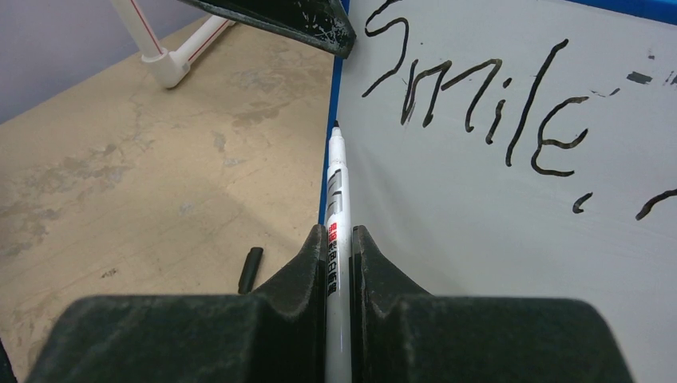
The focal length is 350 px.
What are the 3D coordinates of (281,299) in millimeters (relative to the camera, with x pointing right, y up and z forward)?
(-15, -24, 81)

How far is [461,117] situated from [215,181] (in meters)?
0.29

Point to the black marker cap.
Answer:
[250, 269]

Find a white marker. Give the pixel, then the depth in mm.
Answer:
(336,184), 157 mm

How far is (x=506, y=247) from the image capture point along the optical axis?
0.17 metres

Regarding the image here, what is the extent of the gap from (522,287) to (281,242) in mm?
207

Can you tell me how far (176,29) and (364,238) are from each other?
24.74 inches

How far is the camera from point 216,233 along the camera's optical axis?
0.33 m

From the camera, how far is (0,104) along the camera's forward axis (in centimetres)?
48.2

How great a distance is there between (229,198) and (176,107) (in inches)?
7.36

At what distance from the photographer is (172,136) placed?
42.0 cm

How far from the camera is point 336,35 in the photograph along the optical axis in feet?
0.54

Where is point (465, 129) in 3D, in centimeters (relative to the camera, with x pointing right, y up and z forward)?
(5.5, 3.1, 15.9)

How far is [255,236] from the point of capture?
0.32m

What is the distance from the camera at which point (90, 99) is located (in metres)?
0.49

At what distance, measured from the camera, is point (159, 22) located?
56.8cm

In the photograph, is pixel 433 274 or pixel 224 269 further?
pixel 224 269

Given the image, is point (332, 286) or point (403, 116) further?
point (403, 116)

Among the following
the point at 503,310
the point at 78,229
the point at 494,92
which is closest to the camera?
the point at 503,310
